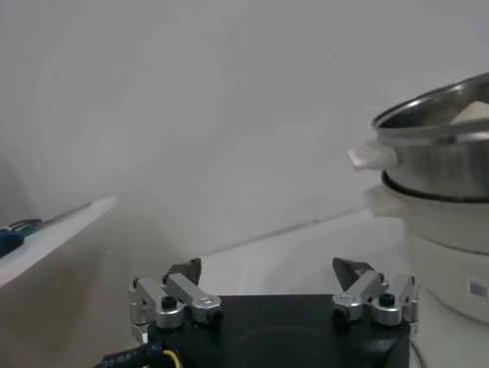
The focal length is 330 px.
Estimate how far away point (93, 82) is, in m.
0.68
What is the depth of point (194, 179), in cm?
72.3
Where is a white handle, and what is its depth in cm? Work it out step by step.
Pixel: (374, 156)
Edge pixels: (349, 155), (396, 155)
Apparent size = 396 − 349 = 47 px
True size ≈ 5.5 cm
Depth = focal length × true size ÷ apparent size = 330 × 5.5 ÷ 47 = 38.6 cm
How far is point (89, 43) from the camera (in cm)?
66.3
